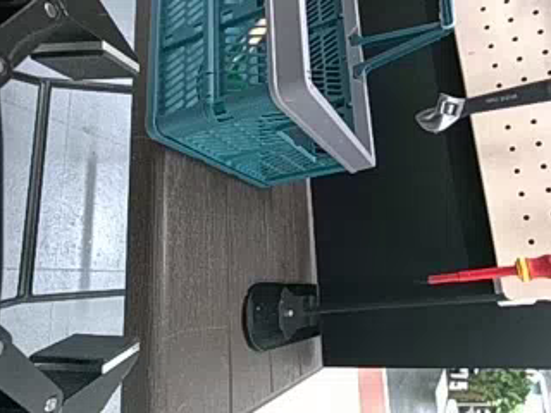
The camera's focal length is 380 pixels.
[request] Of pixel <336, 221> and pixel <297, 310>, which has the smaller depth?
[reply] pixel <297, 310>
[request] Of pixel <508, 209> and pixel <386, 126>, which has the smaller depth?
[reply] pixel <508, 209>
[request] Of pixel <384, 85> and pixel <515, 183>, which has the smaller depth?
[reply] pixel <515, 183>
[request] does the camera sit more than 40 centimetres from pixel <307, 351>
[reply] Yes.
[request] Straight-line distance, pixel <386, 126> to pixel <515, 183>? Measure in centimetres. No need to be exact. Number only.
[reply] 20
[request] Please give distance of pixel <336, 221> from pixel <508, 209>. Measure in centimetres. No need to be exact. Number only.
[reply] 24
[request] Please compute the straight-line distance between pixel <297, 310> and pixel <307, 351>. Measure in centimetres. No need to be exact. Number only.
[reply] 9
